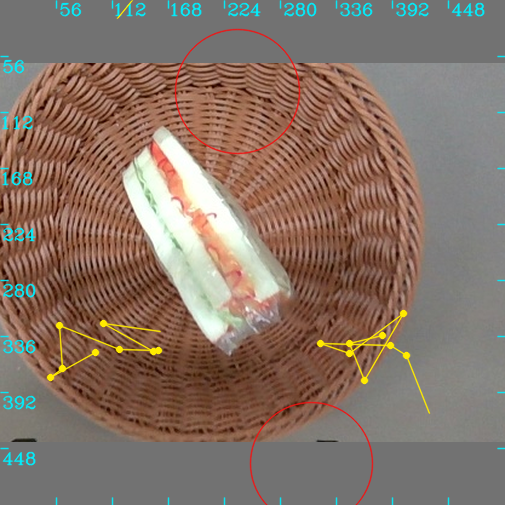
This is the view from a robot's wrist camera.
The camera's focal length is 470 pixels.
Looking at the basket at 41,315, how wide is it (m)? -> 0.288 metres.
